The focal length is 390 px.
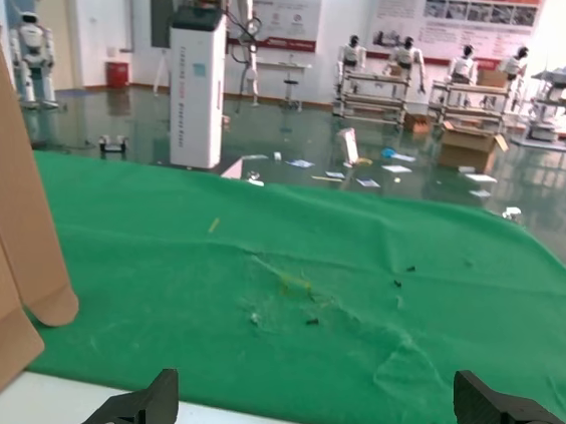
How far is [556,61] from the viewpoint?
16.402 ft

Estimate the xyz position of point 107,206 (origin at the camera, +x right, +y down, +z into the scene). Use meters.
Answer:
(-0.290, -0.008, 0.652)

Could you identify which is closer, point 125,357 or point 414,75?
point 125,357

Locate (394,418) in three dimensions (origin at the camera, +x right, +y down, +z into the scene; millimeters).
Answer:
(91, 169, 317)

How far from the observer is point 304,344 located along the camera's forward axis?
392 millimetres

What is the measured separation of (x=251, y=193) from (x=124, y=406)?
655 millimetres

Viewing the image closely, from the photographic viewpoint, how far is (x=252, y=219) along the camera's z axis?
26.13 inches

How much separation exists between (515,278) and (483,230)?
0.156 m

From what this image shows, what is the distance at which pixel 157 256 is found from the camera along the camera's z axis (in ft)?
1.711

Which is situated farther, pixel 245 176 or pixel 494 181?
pixel 494 181

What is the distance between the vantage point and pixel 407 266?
558 mm

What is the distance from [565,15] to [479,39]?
3.212 ft

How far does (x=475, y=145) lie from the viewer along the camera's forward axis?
4.255 meters

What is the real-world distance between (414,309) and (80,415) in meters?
0.357

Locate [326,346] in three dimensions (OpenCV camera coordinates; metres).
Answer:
(0.044, 0.135, 0.394)

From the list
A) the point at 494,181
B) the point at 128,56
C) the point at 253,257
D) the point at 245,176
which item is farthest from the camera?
the point at 128,56

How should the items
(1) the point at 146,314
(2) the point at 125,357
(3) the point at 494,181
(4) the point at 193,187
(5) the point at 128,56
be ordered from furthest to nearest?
(5) the point at 128,56 → (3) the point at 494,181 → (4) the point at 193,187 → (1) the point at 146,314 → (2) the point at 125,357

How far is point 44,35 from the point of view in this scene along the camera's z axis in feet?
14.657

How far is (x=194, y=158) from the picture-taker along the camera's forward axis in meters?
2.519

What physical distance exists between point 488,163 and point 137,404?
464.6 centimetres

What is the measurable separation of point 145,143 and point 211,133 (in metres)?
1.657

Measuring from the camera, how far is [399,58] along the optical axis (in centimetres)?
560.2

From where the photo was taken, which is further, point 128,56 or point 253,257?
point 128,56
